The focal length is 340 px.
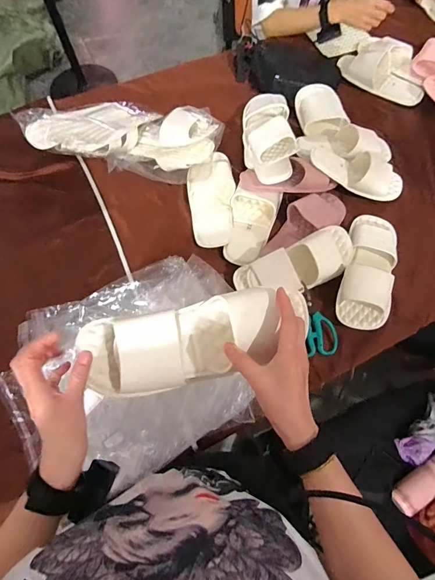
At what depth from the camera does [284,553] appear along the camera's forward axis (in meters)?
0.274

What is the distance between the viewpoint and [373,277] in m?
0.681

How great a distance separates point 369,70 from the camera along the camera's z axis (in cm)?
92.8

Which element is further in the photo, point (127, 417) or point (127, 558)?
point (127, 417)

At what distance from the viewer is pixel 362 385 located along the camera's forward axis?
1.387 metres

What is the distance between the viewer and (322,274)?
0.686 m

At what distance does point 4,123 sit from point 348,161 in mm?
940

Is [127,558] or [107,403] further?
[107,403]

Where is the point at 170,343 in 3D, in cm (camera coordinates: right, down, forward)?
(-5.9, 6.7, 42.8)

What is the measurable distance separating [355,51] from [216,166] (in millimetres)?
607

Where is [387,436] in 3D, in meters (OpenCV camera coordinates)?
(0.441, 0.381, 0.889)

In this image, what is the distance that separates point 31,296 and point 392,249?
0.796 metres

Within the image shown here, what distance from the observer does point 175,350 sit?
1.414 feet

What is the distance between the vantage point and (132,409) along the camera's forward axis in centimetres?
62.2

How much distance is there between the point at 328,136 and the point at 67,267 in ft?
2.365

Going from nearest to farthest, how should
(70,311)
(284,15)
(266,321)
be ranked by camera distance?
(266,321), (70,311), (284,15)

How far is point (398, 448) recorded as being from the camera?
34.21 inches

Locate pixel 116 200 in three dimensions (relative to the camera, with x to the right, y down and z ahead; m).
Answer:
(-0.249, -0.222, 0.843)

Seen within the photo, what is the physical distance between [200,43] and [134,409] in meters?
2.623

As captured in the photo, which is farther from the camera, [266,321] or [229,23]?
[229,23]

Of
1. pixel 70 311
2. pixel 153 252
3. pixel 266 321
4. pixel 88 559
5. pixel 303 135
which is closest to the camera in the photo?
pixel 88 559

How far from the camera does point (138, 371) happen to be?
42.1cm

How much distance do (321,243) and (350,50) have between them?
726 millimetres
